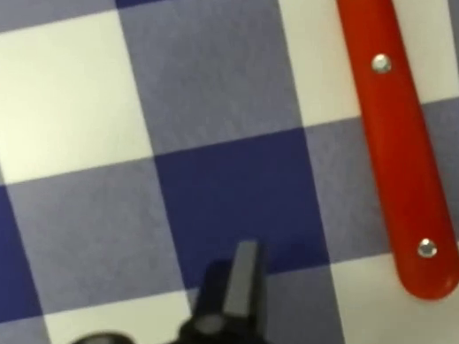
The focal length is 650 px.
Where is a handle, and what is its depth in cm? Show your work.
Position in the image: (413, 202)
Opposite edges: (369, 150), (427, 135)
Size in the image = √((427 − 369)² + (150 − 135)²) = 60 px
True size ≈ 1.6 cm
Distance = focal length × true size ÷ size in the image = 650 × 1.6 ÷ 60 = 17.3 cm
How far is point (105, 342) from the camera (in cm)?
10.8
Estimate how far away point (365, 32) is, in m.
0.168
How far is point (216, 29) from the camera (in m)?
0.178
